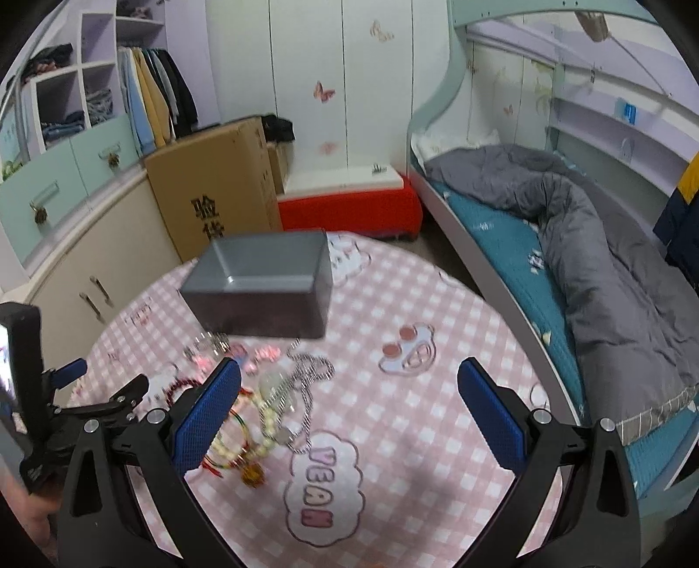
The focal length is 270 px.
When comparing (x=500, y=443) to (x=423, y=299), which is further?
(x=423, y=299)

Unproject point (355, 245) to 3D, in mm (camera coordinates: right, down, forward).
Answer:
(10, -54, 365)

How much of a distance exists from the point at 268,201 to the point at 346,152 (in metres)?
0.709

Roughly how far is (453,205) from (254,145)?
33.26 inches

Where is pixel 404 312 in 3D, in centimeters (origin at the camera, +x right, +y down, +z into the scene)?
(5.9, 2.9, 28.0)

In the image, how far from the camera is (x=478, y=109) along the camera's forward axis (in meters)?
1.292

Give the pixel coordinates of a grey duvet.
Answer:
(611, 271)

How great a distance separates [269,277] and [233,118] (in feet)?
4.709

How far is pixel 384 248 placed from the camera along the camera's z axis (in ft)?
1.170

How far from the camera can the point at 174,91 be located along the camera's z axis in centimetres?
86.8

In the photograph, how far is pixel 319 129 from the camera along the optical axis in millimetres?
1372

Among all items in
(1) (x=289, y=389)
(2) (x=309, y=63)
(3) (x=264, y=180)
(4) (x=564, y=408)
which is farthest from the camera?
(2) (x=309, y=63)

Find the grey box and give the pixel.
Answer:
[262, 284]

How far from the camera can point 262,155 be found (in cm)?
98.5

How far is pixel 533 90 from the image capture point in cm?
113.5

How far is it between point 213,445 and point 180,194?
97.8cm

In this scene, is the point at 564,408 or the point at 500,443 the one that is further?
the point at 564,408

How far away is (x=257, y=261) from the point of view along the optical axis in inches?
12.45

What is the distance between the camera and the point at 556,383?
1.574 ft
